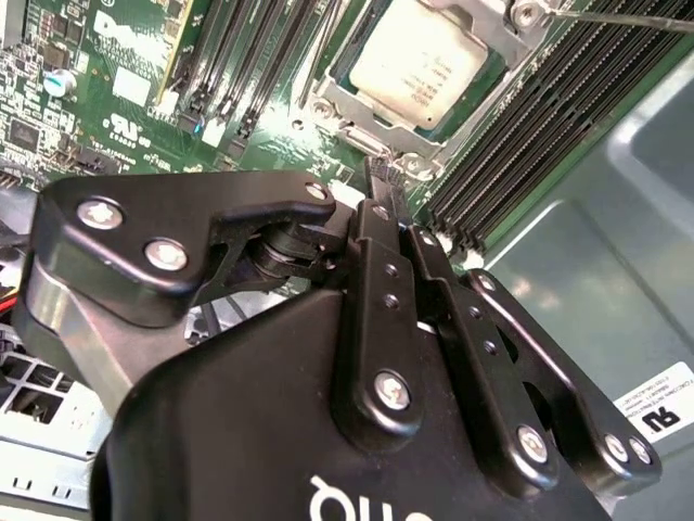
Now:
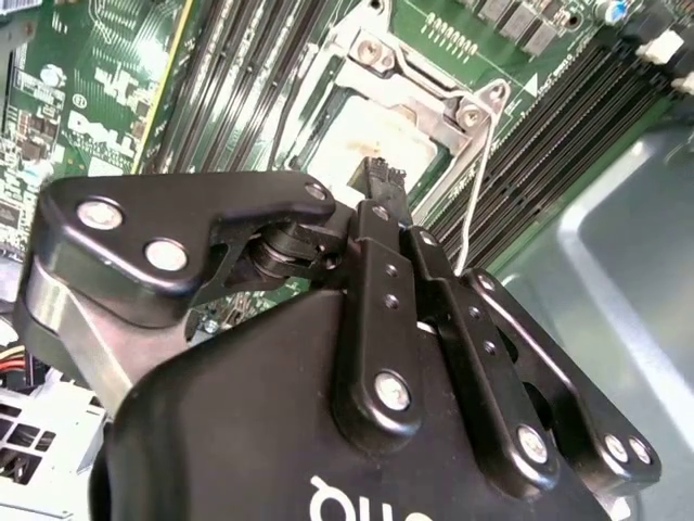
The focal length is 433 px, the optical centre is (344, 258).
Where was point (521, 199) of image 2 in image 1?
[571, 112]
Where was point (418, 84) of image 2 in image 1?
out of view
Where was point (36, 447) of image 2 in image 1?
[56, 388]
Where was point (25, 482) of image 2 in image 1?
[47, 421]
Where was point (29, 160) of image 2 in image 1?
[51, 69]
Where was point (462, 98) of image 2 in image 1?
out of view
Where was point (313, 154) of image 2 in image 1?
[355, 60]
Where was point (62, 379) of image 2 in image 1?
hidden
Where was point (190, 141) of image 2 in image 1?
[225, 45]
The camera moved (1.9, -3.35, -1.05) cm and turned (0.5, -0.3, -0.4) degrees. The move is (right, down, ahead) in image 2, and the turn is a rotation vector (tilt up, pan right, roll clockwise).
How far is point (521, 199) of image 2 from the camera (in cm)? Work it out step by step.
In image 1: (571, 112)
Lens distortion: small
Corrected for the turn = (571, 112) rotated by (-0.5, 0.3, 0.4) degrees = (574, 117)
Parallax in y = 117 - 199 = -82 px
Pixels from centre = 117 - 258 = -141 px
Depth = (focal length * move down - pixels from centre * move ahead) / parallax = (433 * (-3.35) - (-141) * (-1.05)) / (-82) = (-1450.55 - 148.05) / (-82) = -1598.6 / (-82) = 19.5 cm
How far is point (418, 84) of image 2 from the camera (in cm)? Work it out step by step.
In image 1: out of view, so can't triangulate
Estimated depth: about 16.1 cm
